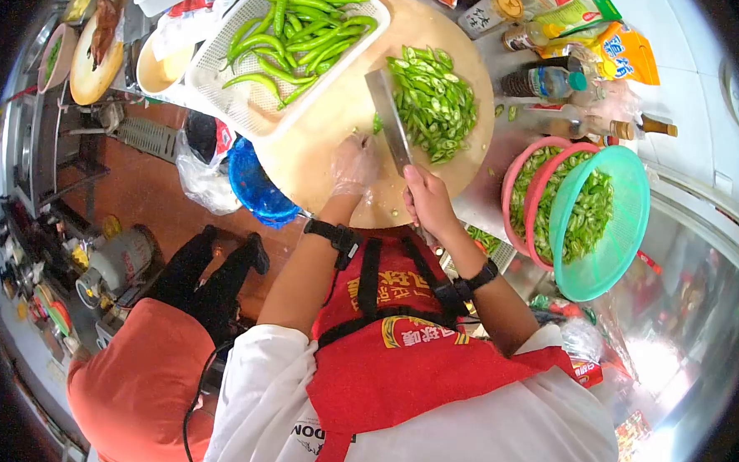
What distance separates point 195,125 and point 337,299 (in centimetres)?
103.7

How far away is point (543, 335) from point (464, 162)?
1.147 feet

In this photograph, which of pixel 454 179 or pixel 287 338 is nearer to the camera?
pixel 287 338

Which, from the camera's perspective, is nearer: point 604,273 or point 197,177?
point 604,273

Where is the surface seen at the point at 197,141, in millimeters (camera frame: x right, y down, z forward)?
(-761, -393, 894)

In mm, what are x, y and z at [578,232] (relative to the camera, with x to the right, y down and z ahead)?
(390, 4, 362)

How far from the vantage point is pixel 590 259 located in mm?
385

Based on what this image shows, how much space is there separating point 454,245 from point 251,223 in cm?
138.6

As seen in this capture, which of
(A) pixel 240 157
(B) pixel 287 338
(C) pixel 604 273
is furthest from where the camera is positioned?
(A) pixel 240 157

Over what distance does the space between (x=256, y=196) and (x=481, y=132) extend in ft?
2.893

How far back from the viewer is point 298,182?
18.28 inches

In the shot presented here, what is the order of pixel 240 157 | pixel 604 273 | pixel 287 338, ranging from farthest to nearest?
1. pixel 240 157
2. pixel 604 273
3. pixel 287 338

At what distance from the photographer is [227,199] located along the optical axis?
1.197 m

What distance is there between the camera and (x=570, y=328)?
0.582 m

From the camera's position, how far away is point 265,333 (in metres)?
0.278

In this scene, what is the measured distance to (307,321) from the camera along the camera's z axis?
0.326 m

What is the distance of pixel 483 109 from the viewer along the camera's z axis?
1.426ft

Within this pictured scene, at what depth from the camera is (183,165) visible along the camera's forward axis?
945 mm

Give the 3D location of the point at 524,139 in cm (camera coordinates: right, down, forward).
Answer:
(36.8, -21.7, 50.2)

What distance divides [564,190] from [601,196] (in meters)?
0.149

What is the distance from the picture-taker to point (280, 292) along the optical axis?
1.028 feet

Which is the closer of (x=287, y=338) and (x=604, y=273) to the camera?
(x=287, y=338)

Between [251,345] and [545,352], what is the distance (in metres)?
0.362
